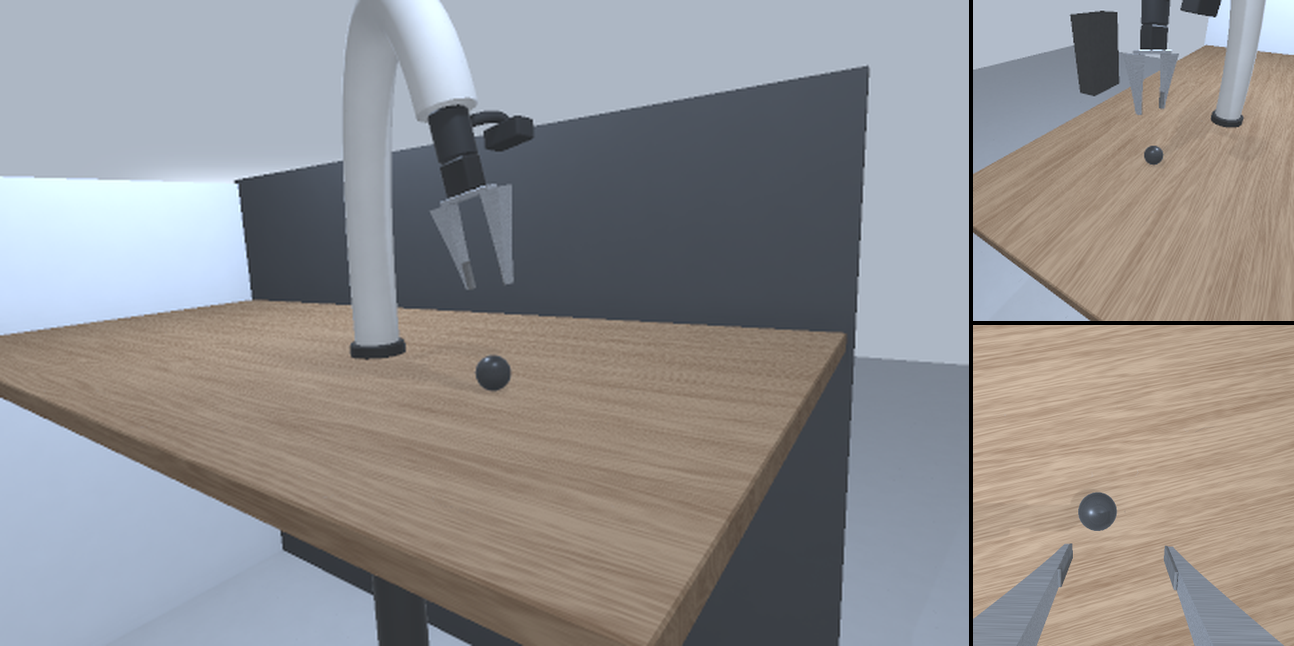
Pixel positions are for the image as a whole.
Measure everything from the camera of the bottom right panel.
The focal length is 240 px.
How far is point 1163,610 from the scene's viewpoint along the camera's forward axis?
0.316 m

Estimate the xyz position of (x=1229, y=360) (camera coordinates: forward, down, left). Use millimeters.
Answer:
(302, -151, -116)

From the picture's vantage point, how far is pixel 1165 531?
0.307 meters

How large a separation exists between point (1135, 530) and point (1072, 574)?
0.306 feet

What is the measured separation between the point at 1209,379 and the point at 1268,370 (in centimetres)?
7.9

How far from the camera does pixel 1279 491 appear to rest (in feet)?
1.088

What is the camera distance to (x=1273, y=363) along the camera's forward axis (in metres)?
0.314

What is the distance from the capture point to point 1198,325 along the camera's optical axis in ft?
0.956

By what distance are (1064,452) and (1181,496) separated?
0.499ft

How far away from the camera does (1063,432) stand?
0.894 ft

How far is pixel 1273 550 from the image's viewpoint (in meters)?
0.339

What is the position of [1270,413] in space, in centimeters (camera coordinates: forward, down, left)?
(31.9, -9.1, -17.3)

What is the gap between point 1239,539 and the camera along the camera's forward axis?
327mm
